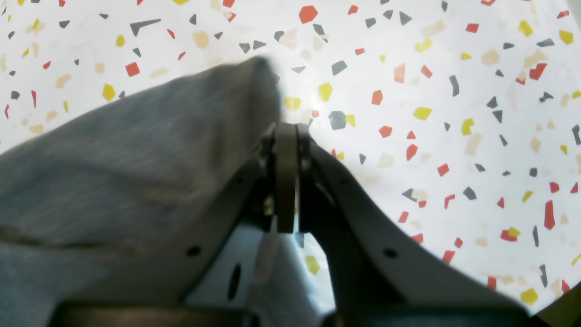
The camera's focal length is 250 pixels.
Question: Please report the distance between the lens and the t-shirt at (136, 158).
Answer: 17.6 centimetres

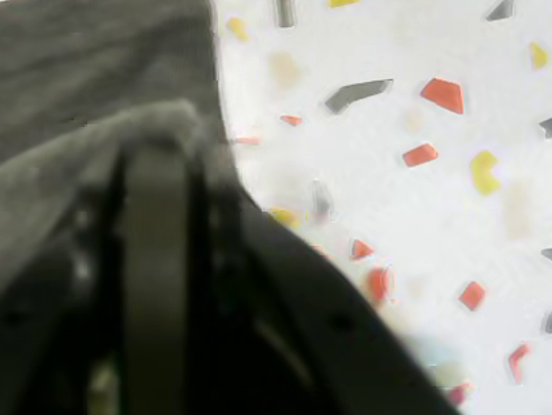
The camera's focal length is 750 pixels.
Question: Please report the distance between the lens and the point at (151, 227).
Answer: 9.5 centimetres

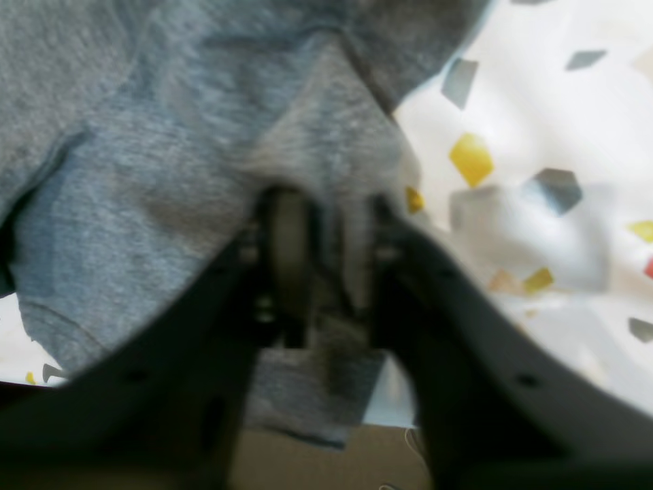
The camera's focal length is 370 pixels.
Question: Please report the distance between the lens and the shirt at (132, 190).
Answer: 13.4 centimetres

